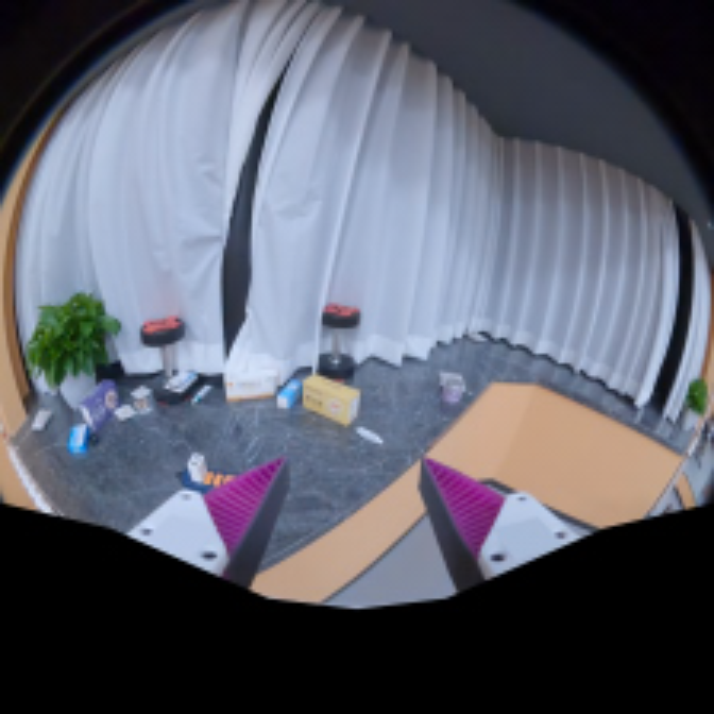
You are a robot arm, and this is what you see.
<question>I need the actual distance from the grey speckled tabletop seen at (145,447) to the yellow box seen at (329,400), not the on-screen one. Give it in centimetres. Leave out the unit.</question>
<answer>59.4</answer>
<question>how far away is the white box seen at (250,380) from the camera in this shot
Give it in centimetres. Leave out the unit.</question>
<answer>88.5</answer>
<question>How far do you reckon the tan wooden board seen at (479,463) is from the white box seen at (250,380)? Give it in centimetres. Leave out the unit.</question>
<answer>132.1</answer>
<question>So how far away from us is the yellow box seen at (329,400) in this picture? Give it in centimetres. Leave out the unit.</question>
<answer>84.0</answer>
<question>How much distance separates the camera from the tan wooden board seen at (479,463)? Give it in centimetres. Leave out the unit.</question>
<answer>143.1</answer>
